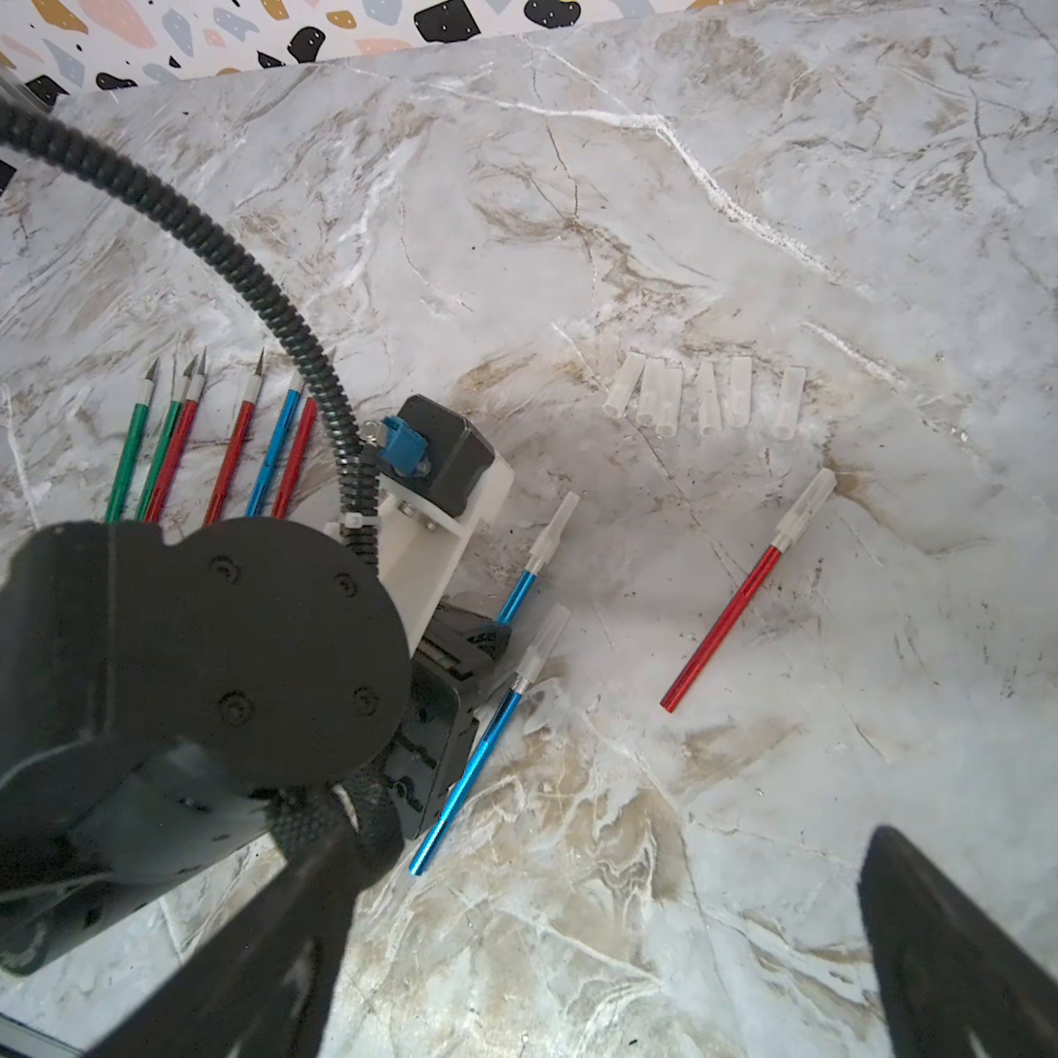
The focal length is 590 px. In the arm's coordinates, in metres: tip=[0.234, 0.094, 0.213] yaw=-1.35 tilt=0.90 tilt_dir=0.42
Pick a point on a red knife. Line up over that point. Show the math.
Red knife: pixel (718, 628)
Going straight down, the gripper lands at: (716, 825)
Offset right in the picture: about 0.006 m
Offset up in the picture: about 0.084 m
Picture right, in the arm's axes = (cos(yaw), sin(yaw)) = (cos(-1.35), sin(-1.35)) = (0.219, -0.976)
Picture up, in the arm's axes = (-sin(yaw), cos(yaw)) = (0.976, 0.219)
Move = offset right * picture right + offset up * picture up = 0.006 * (0.219, -0.976) + 0.084 * (0.976, 0.219) = (0.083, 0.013) m
Goal = tip + move = (0.234, 0.094) + (0.083, 0.013) = (0.317, 0.107) m
Length of the move = sqrt(0.083^2 + 0.013^2) = 0.084 m
Already lined up (within 0.02 m)? 0.084 >= 0.02, so no
